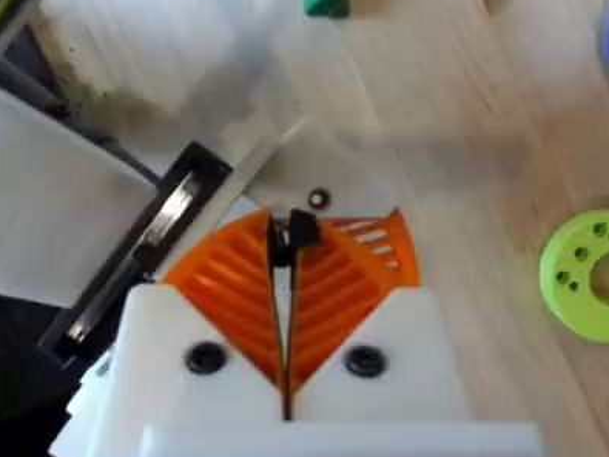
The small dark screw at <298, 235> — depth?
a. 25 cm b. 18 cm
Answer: b
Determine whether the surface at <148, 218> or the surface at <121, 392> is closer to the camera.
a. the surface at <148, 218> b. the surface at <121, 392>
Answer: b
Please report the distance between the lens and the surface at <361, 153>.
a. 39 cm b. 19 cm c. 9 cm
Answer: a
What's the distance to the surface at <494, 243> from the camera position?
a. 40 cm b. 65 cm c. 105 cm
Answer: a
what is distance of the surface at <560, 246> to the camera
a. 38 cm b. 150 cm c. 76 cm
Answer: a
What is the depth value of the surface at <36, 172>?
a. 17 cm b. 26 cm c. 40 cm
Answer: a
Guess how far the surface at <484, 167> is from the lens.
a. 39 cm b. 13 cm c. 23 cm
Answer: a
